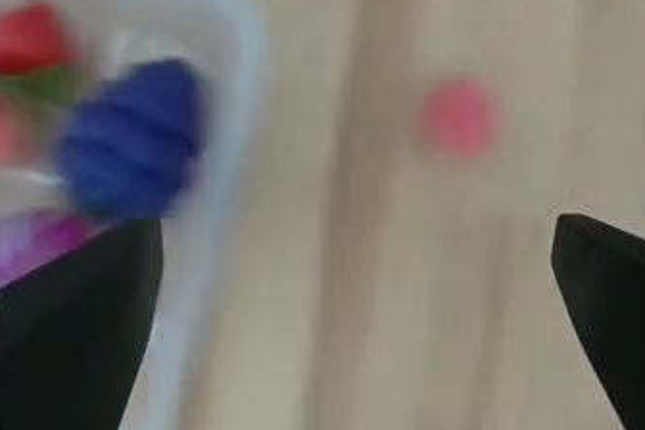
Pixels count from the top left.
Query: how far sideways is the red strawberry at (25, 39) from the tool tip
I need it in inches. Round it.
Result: 4 in left, roughly.
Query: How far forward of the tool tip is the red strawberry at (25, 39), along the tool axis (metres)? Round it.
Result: 0.12 m along the approach axis.
